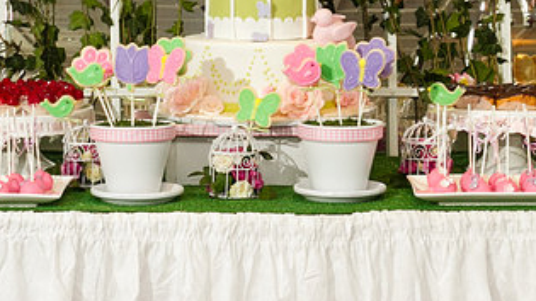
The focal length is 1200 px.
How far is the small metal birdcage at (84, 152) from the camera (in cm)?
280.9
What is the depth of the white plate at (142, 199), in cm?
253.9
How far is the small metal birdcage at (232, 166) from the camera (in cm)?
264.8
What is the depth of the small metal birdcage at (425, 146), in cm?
295.3
